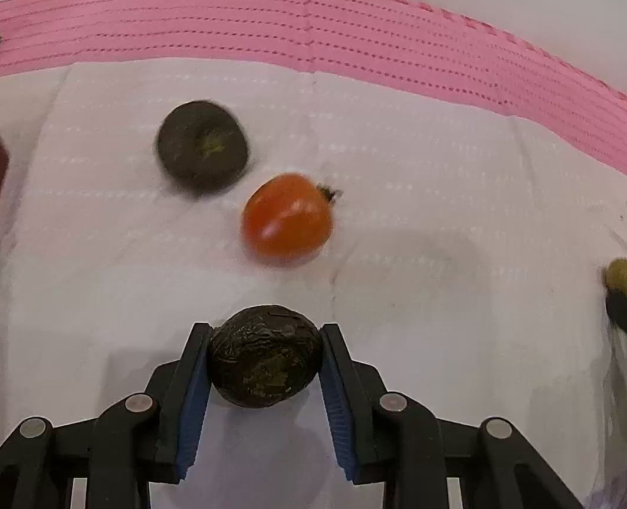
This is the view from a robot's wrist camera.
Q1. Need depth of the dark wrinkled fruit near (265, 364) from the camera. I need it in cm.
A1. I'd say 10.0 cm.

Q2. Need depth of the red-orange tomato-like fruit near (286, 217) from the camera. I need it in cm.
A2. I'd say 12.9 cm.

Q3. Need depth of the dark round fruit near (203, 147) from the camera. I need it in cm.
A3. I'd say 13.5 cm.

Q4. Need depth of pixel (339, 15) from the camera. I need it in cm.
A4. I'd say 23.6 cm.

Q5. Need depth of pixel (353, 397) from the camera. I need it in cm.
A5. I'd say 8.2 cm.

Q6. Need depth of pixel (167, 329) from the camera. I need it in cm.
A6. I'd say 12.6 cm.

